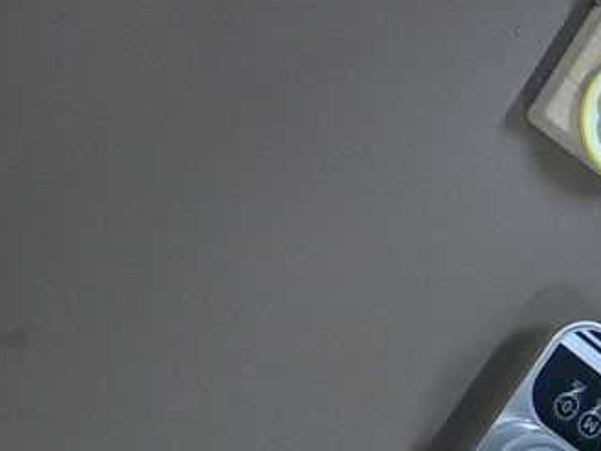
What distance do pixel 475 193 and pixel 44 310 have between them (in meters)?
0.193

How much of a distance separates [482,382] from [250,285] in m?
0.117

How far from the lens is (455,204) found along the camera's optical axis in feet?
1.254

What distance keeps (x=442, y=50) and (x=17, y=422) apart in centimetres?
24.0

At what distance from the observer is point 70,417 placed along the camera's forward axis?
1.139 feet

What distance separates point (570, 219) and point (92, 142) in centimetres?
21.6

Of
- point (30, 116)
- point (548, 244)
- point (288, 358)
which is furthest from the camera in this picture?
point (548, 244)

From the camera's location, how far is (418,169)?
378 millimetres

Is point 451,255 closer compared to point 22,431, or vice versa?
point 22,431

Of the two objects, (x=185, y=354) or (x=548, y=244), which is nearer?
(x=185, y=354)

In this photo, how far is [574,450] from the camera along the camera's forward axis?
0.365 metres

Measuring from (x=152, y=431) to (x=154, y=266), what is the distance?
0.070m

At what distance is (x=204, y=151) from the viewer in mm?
358

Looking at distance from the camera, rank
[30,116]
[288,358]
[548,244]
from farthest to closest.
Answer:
1. [548,244]
2. [288,358]
3. [30,116]

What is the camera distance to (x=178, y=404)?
0.357m

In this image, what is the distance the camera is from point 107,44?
349 mm

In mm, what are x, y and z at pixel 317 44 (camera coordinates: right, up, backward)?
(7, 77, -367)

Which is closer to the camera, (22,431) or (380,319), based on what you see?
(22,431)

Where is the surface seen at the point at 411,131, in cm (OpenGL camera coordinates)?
(4.9, 4.1, -37.7)

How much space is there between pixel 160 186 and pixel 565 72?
0.182 meters

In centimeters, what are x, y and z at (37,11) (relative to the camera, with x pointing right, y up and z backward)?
(-10.5, 8.5, -34.3)

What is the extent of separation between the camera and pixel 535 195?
1.280ft

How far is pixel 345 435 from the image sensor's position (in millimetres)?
373
